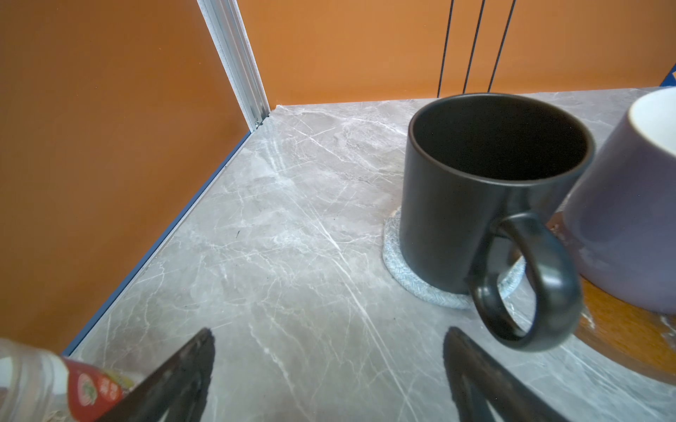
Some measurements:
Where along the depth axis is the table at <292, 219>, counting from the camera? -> Roughly 251 millimeters.
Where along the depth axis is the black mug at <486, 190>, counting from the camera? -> Roughly 102 millimeters.
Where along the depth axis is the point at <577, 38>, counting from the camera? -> Roughly 313 millimeters.
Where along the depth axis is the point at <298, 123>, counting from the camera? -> Roughly 393 millimeters.
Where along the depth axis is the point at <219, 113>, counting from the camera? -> Roughly 404 millimeters.
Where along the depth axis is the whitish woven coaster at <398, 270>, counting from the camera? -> Roughly 187 millimeters.
